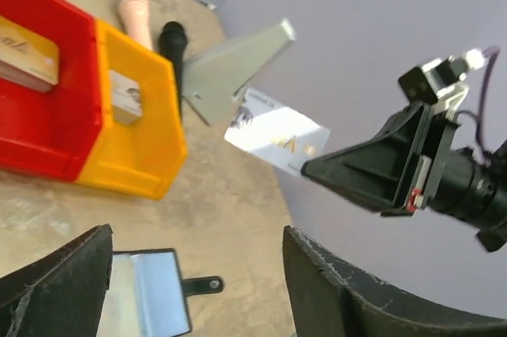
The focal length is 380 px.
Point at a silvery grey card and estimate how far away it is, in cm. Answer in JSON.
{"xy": [268, 129], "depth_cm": 33.9}
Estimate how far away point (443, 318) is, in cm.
6.4
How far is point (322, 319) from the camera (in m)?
0.096
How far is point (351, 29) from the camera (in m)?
0.757
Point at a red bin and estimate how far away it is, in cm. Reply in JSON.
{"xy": [5, 124], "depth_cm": 37.0}
